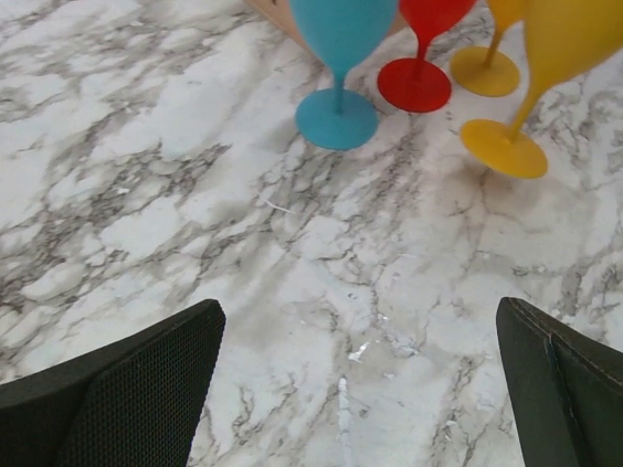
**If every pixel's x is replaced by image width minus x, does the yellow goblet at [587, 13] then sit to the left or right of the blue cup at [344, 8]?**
left

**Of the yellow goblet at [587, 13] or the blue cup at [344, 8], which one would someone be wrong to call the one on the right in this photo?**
the blue cup

